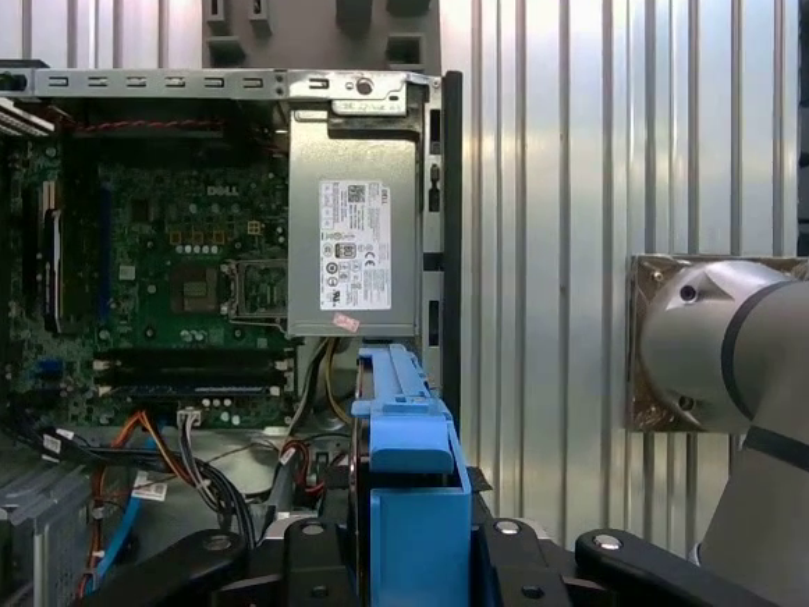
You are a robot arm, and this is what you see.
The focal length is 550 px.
### Please tell me the depth of the disk as seen from the camera. In centimetres, please. Tell me briefly.
The disk has a depth from the camera of 12.0 centimetres.

### Grasp planning: width of the power supply (centimetres)? Tell me briefly.
The physical width of the power supply comes out to 7.7 centimetres.

### So how long's the power supply (centimetres)? Tell me briefly.
The physical length of the power supply comes to roughly 11.7 centimetres.

